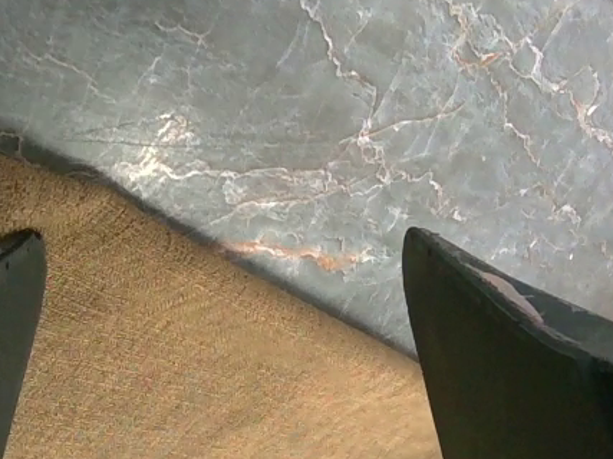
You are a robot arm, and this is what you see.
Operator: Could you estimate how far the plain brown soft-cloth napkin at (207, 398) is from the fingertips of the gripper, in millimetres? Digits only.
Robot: 106
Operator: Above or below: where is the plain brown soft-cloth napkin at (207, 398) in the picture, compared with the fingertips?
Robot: below
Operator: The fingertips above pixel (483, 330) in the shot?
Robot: yes
